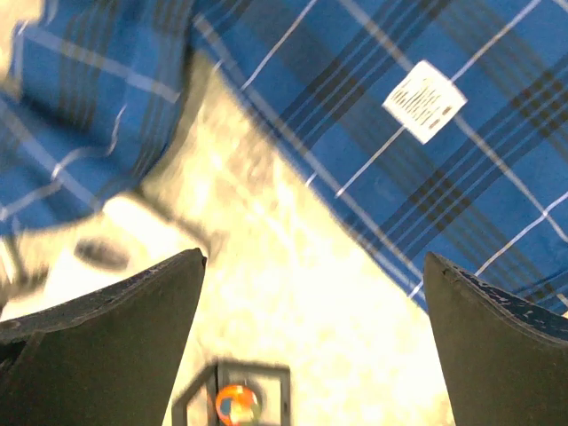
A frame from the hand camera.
Weighing the brooch at pixel (237, 404) against the white label at pixel (424, 100) for camera distance, the nearer is the white label.
The real-world width of the white label at pixel (424, 100) is close to 49 mm.
A string stretched from the brooch at pixel (237, 404) to the white label at pixel (424, 100) would measure 314 mm.
